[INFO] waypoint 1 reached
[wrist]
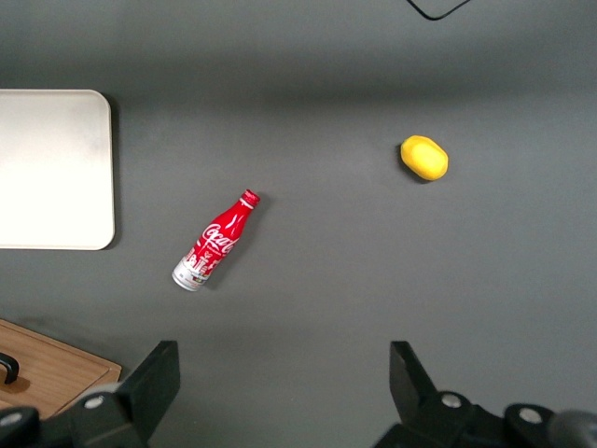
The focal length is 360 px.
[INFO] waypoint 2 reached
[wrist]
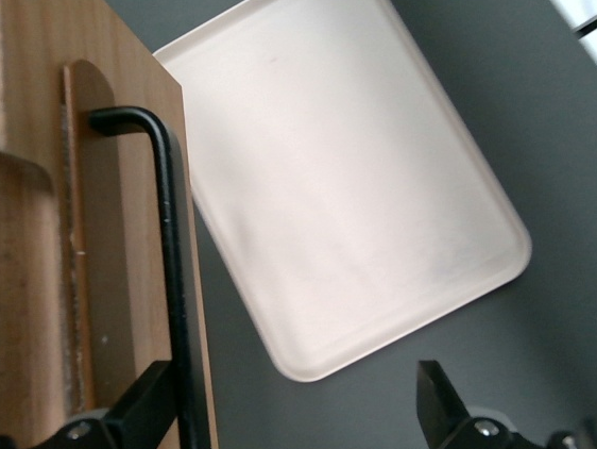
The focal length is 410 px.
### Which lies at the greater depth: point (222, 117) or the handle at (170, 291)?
point (222, 117)

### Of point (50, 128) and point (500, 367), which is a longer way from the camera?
point (500, 367)

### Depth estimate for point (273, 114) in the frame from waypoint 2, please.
42.6 cm

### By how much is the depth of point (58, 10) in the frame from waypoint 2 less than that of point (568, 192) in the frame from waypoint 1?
43.2 cm

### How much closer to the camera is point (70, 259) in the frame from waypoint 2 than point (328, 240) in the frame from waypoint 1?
45.9 cm

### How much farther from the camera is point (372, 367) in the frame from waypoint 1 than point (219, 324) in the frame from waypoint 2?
21.1 cm

